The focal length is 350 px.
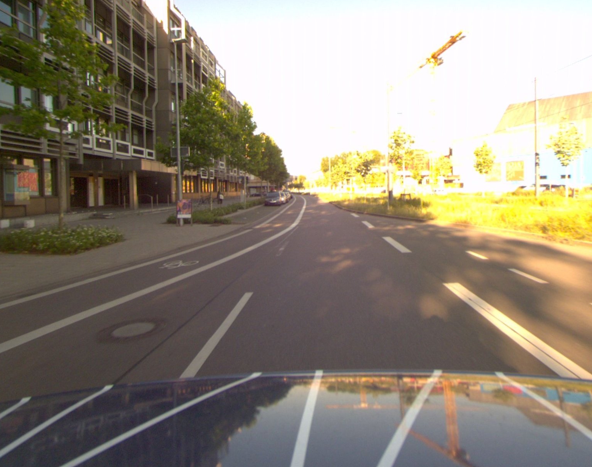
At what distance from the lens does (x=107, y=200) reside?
30215 mm

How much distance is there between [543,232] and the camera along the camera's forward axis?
1033 cm

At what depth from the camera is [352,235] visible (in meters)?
13.1

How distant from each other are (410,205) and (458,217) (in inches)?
336

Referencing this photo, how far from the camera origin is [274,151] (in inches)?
1741

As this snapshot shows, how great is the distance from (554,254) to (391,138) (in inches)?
663

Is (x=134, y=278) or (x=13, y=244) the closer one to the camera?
(x=134, y=278)

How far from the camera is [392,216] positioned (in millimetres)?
19067

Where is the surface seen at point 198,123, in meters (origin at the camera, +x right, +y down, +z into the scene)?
(-5.65, -6.58, 20.68)

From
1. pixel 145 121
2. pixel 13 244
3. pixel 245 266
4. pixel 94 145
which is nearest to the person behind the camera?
pixel 245 266

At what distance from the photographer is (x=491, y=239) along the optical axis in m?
10.4

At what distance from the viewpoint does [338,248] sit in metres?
10.2

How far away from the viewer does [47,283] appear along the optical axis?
7.69 meters

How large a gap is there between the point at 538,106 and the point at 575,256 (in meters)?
24.0

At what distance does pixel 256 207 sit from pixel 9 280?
26.7m

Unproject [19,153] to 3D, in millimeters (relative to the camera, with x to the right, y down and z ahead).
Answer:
(-13185, -3913, 17535)

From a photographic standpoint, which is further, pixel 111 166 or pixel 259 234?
pixel 111 166

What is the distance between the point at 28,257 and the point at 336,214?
54.8ft

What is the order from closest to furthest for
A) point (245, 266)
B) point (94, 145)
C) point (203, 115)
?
point (245, 266), point (203, 115), point (94, 145)

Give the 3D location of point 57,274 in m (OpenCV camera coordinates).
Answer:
(-5.21, 0.86, 8.30)

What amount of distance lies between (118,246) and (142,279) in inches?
189

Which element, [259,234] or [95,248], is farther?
[259,234]

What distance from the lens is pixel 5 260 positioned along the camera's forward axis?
994 centimetres
